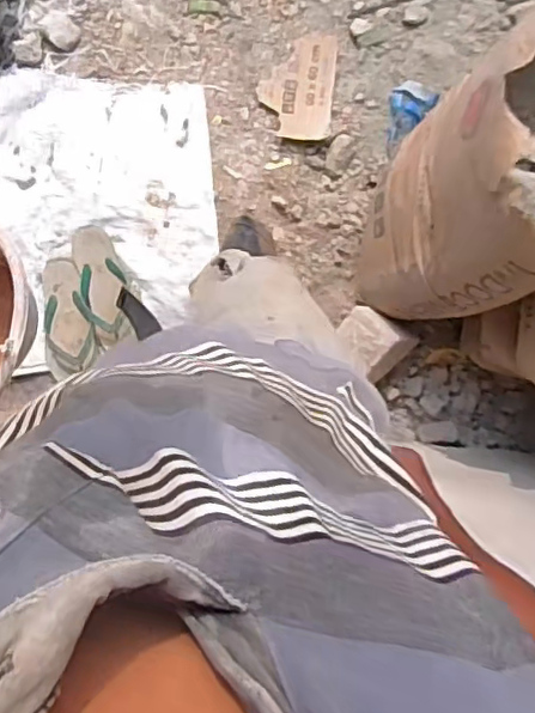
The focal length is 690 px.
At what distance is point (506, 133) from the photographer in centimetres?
85.3

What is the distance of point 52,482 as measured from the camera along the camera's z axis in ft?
1.009

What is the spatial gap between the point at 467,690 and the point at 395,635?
0.084ft

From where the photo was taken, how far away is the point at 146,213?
1.300 meters

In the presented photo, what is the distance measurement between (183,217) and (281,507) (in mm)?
1039

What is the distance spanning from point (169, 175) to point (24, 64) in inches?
14.87

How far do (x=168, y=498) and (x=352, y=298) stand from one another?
3.550ft

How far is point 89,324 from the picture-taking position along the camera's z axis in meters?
1.308

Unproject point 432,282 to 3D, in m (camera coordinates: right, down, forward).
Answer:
(0.233, -0.122, 1.124)

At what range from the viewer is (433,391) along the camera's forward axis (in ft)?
4.504

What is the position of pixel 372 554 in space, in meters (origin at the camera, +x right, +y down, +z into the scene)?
(0.038, 0.080, 0.316)

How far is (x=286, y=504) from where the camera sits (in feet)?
1.103

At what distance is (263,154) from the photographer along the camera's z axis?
4.375ft

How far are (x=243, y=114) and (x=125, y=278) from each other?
0.395 metres

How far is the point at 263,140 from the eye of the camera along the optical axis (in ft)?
4.382

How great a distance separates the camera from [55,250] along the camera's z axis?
1.300 meters

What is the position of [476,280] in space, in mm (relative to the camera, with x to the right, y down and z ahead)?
(265, -111, 1006)
